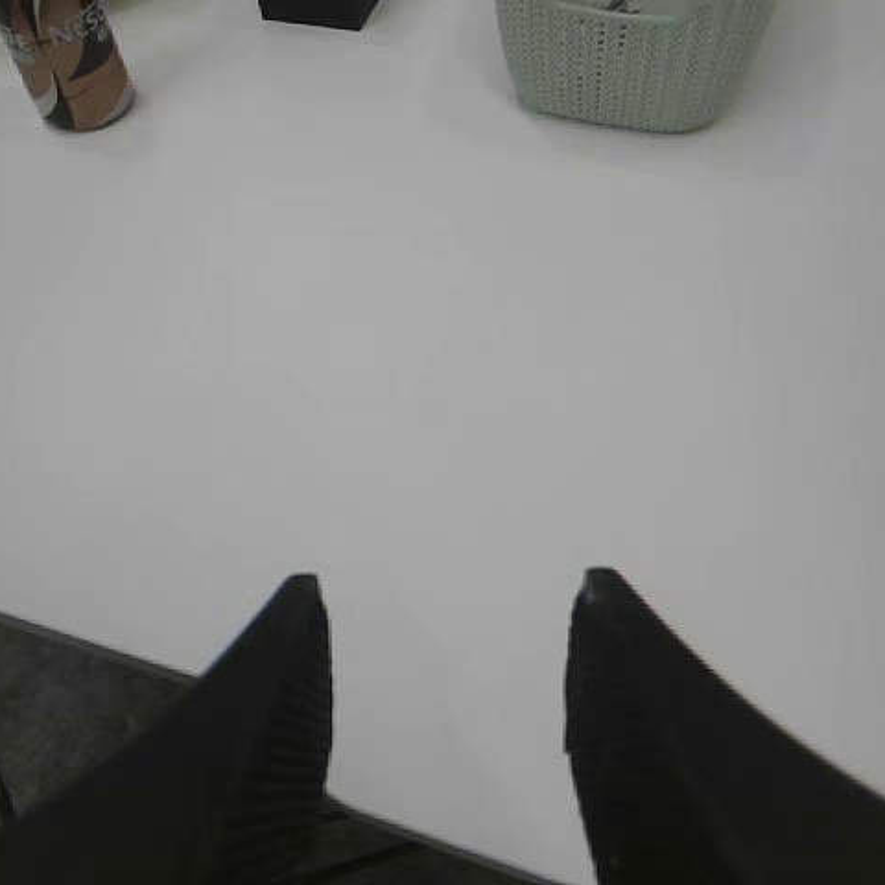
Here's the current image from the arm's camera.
Question: Describe the move, relative to the hand, that would put the fingertips at the pen holder at (659, 65). Reply in plain English.
Answer: The pen holder at (659, 65) is 0.120 m to the right, 0.039 m up and 0.403 m forward.

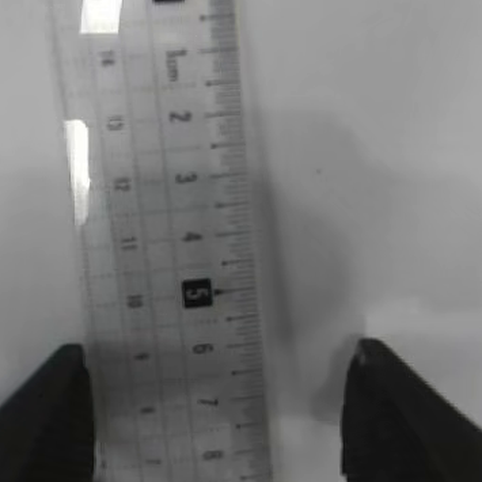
Question: Describe the move, relative to the hand, that would put the fingertips at the ruler at (141, 22). Reply in plain English.
Answer: The ruler at (141, 22) is 0.011 m to the left, 0.058 m up and 0.013 m forward.

